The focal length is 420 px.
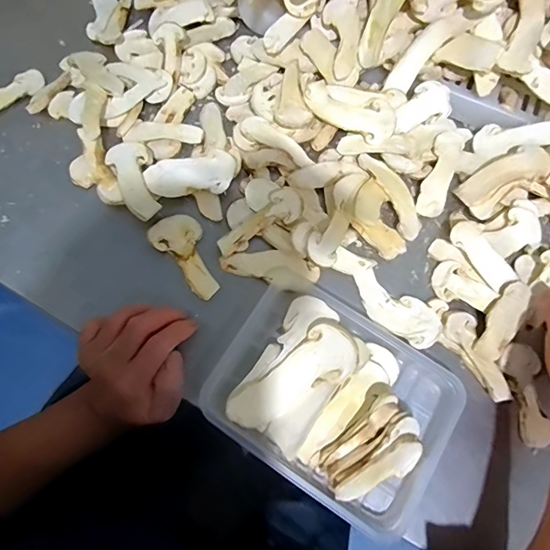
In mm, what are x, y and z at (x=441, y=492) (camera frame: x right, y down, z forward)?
(131, 170, 348)

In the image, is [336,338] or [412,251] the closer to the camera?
[336,338]

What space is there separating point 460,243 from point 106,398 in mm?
327

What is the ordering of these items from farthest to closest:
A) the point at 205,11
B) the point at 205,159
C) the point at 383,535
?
1. the point at 205,11
2. the point at 205,159
3. the point at 383,535

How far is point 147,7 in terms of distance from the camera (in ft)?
1.441

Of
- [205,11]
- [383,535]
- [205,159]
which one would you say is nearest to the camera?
[383,535]

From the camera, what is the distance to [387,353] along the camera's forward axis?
1.176 feet

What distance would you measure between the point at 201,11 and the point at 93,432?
431mm

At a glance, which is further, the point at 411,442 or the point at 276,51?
the point at 276,51

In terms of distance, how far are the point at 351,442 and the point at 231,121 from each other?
12.33 inches

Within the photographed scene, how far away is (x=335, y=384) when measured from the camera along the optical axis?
0.340 m

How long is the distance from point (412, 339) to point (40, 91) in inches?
17.06

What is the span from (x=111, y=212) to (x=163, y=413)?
0.604 feet

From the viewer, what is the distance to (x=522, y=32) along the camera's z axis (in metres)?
0.371

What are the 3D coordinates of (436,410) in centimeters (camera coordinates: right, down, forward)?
(13.1, 10.9, 35.3)

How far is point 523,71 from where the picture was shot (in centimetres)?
37.3

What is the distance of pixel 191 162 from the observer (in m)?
0.392

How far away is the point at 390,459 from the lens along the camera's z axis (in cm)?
33.0

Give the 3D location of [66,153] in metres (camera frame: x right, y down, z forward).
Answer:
(-0.206, -0.120, 0.397)

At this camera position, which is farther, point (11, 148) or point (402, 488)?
point (11, 148)

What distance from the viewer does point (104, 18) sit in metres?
0.434

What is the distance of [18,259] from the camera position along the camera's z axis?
0.373 meters

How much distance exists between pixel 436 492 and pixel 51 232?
0.397m
